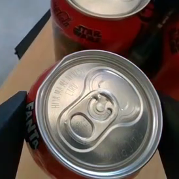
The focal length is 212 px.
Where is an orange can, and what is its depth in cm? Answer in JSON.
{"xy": [96, 114], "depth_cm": 8.4}
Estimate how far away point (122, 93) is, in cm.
8.8
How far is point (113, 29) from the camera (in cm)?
11.3
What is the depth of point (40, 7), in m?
1.518
